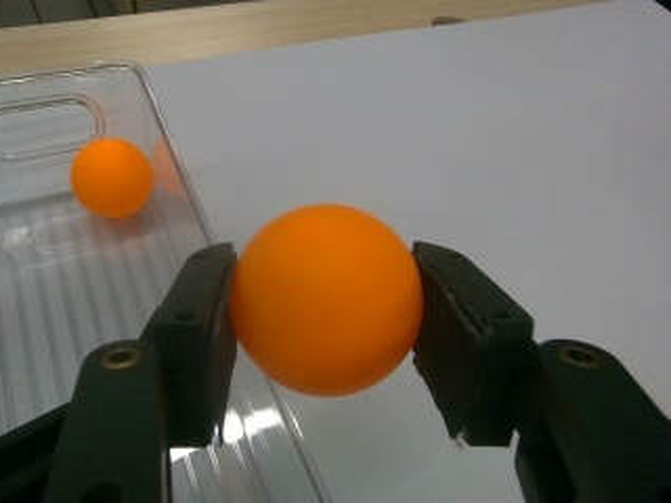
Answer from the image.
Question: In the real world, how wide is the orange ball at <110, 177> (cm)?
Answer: approximately 3.7 centimetres

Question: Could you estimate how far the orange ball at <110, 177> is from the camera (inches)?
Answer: approximately 8.5 inches

